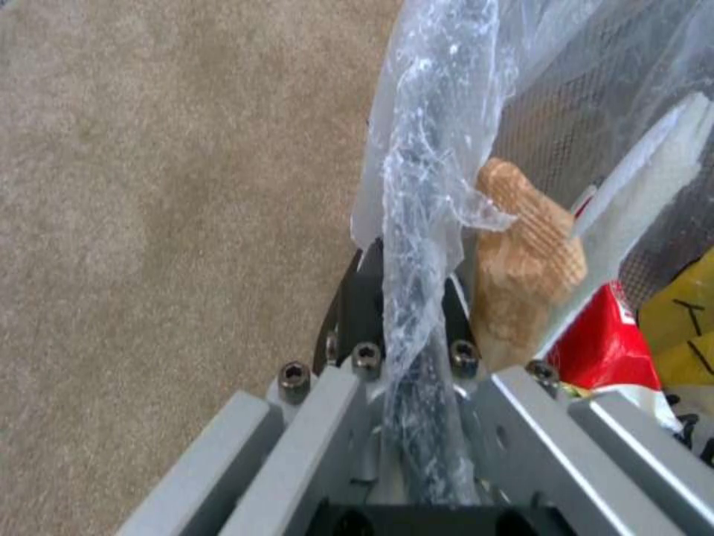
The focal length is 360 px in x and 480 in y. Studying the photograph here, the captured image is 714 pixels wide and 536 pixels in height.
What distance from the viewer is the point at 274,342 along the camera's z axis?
36.7 cm

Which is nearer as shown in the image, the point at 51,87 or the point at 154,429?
the point at 154,429

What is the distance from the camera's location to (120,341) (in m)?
0.332

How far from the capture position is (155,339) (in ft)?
1.115

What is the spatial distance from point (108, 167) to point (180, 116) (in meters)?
0.086

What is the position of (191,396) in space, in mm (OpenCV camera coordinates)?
(-152, 87, 334)

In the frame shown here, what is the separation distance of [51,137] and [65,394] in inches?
8.03

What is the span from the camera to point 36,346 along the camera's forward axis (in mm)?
315

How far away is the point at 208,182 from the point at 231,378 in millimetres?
165

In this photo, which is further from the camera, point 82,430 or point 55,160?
point 55,160

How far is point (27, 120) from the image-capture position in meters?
0.370

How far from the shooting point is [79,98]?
390 mm

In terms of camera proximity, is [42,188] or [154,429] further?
[42,188]

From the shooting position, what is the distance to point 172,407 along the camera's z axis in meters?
0.327

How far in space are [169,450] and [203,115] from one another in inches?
10.83

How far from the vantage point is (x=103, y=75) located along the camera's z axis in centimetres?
40.5

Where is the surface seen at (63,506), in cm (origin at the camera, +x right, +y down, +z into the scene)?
(-23.4, 14.1, 28.8)
